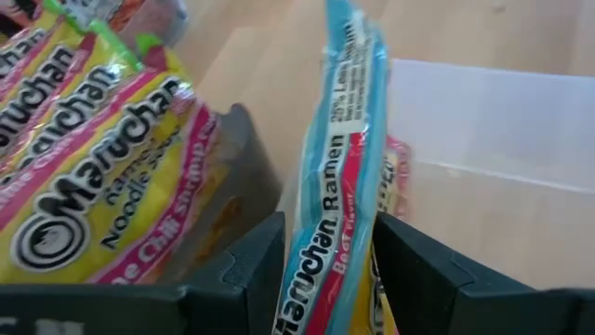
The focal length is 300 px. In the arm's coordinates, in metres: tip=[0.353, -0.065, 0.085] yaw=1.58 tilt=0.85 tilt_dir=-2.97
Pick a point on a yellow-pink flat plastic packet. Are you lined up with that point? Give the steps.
Yellow-pink flat plastic packet: pixel (93, 177)
Going straight down, the gripper lands at: (328, 223)
Offset right in the image: about -0.094 m
Offset up in the image: about 0.021 m
Image right, in the arm's axes = (cos(yaw), sin(yaw)) = (cos(1.58), sin(1.58)) = (-0.009, 1.000)
Image up, in the arm's axes = (-sin(yaw), cos(yaw)) = (-1.000, -0.009)
Move = offset right * image right + offset up * image up = -0.094 * (-0.009, 1.000) + 0.021 * (-1.000, -0.009) = (-0.020, -0.094) m
New position = tip + move = (0.353, -0.065) + (-0.020, -0.094) = (0.333, -0.159) m
Distance to move = sqrt((-0.020)^2 + (-0.094)^2) = 0.096 m
Lined up (within 0.02 m)? 0.096 >= 0.02, so no
